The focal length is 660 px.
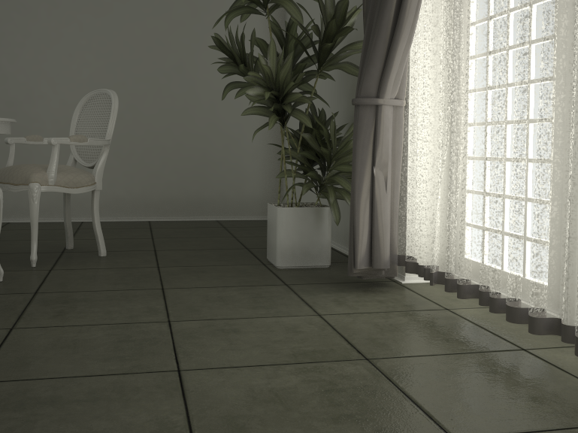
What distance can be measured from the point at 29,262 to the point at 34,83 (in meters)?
2.48

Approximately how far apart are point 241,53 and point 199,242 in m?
1.57

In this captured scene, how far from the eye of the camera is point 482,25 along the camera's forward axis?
2597 mm

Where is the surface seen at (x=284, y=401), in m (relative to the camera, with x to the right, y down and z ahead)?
(-0.01, 0.51, 1.87)

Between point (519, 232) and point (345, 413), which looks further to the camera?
point (519, 232)

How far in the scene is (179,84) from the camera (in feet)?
19.9

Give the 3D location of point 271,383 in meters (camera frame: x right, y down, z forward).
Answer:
(-0.05, 0.49, 2.01)

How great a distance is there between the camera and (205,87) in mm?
6127

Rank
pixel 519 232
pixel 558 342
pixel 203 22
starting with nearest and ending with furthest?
pixel 519 232 < pixel 558 342 < pixel 203 22

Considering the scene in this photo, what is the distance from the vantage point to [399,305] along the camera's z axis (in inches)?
118

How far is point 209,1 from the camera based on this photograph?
6.05m

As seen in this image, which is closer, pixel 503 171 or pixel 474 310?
pixel 503 171

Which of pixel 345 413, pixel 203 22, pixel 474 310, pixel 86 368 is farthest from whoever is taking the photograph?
pixel 203 22

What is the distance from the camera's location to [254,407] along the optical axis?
1824 mm

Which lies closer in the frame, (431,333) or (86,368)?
(86,368)

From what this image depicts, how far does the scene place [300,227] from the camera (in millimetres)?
3845

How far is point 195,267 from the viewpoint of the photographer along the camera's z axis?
12.6 feet

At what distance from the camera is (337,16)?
11.3 ft

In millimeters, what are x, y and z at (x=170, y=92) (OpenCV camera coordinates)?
(-1097, -1141, 6059)

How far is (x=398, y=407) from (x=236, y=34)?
2.51 m

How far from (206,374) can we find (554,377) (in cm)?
107

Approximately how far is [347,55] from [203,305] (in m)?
1.66

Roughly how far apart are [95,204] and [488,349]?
264 cm
